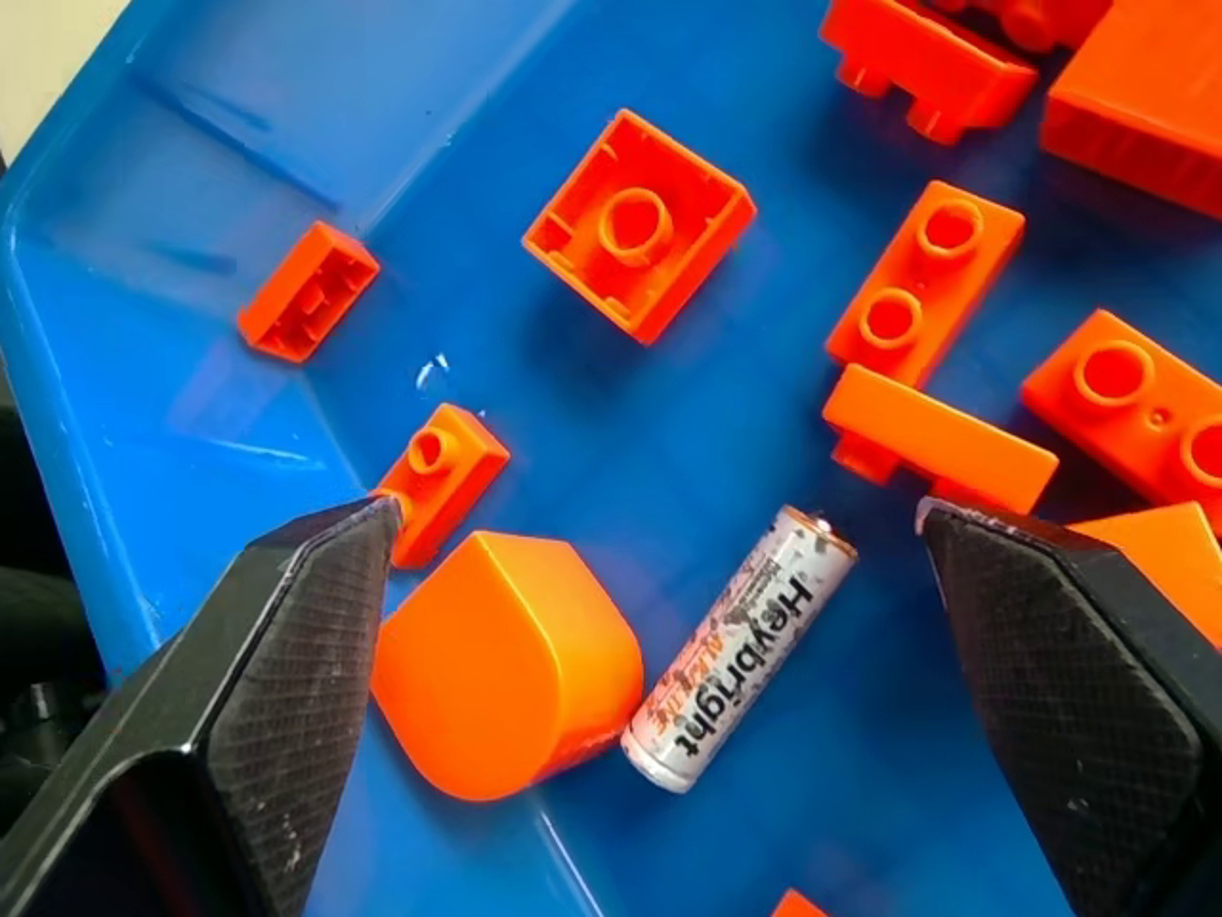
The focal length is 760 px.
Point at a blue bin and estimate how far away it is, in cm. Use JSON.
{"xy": [422, 125], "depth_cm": 18.6}
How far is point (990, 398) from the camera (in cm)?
12.4
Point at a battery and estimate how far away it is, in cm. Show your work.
Location: (799, 562)
Opposite edges: (645, 776), (827, 523)
Span in the image = sqrt((827 - 645)^2 + (776 - 523)^2) = 312 px
Real span ≈ 5.2 cm
Distance from the camera = focal length * real span / span in the image = 760 * 5.2 / 312 = 12.7 cm
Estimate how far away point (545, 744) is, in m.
0.114
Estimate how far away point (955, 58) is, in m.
0.122
